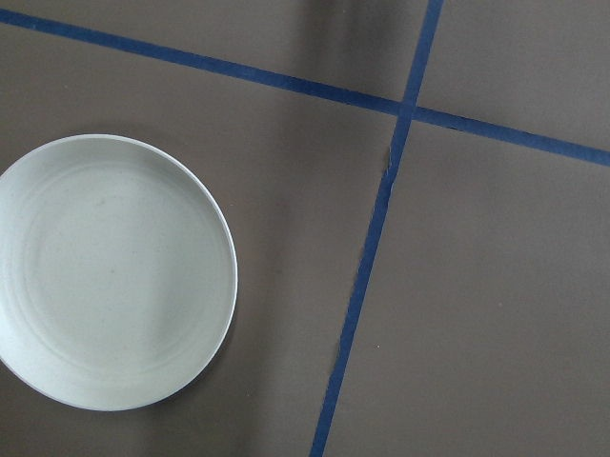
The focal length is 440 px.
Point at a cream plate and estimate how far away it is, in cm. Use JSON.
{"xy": [119, 264], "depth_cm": 34.3}
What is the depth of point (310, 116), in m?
0.326
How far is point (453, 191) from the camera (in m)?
0.323
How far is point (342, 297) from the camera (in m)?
0.336
